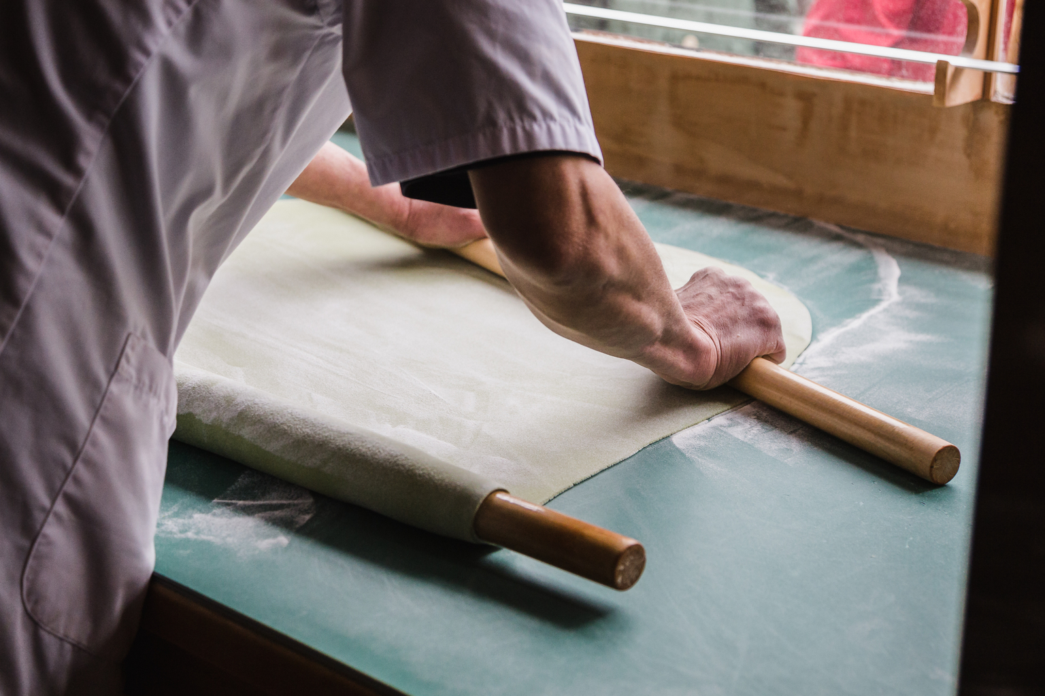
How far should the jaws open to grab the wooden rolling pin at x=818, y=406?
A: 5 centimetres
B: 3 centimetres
B
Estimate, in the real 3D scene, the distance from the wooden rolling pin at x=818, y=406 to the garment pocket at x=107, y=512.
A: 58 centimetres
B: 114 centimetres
A
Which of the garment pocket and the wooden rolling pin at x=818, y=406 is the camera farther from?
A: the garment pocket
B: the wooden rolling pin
B
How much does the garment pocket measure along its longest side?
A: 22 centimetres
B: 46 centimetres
A
